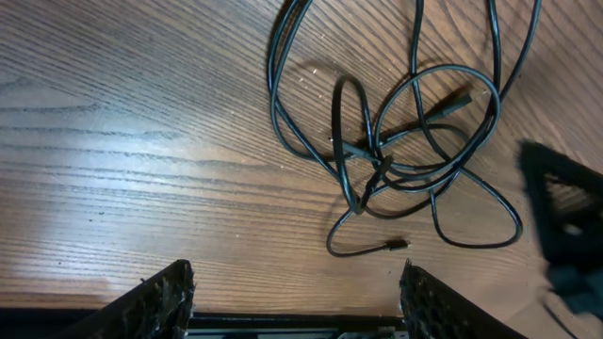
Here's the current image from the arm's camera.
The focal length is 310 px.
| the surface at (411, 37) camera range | 213 mm |
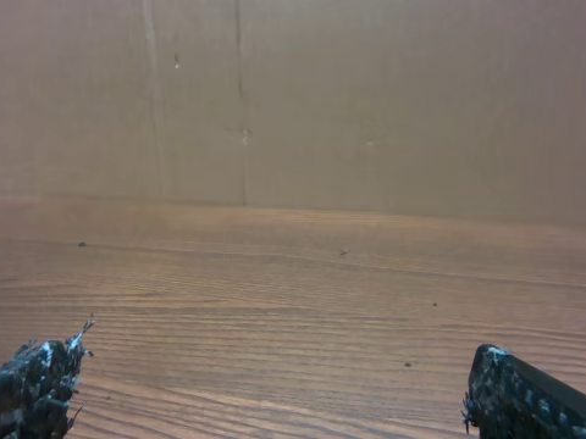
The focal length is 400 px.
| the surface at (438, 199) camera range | 603 mm |
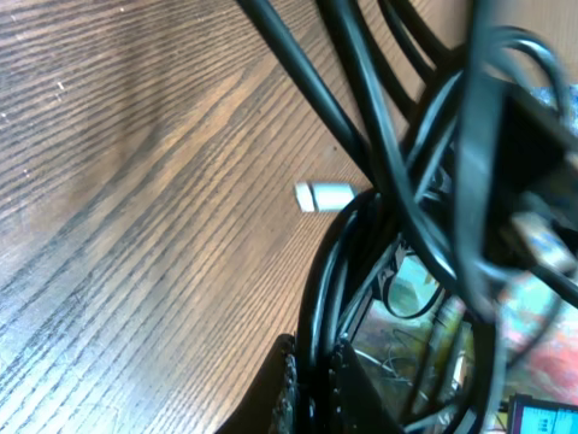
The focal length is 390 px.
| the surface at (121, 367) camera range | 181 mm |
